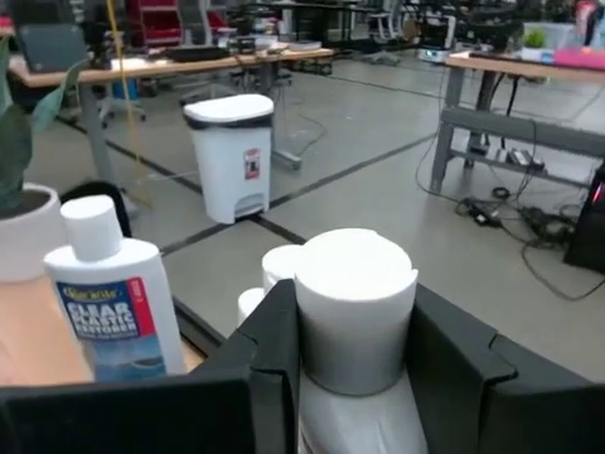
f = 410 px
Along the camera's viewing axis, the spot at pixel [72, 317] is 26 cm out.
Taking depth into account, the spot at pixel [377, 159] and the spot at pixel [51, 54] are 213 cm apart.
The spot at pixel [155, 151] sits 321 cm from the camera.
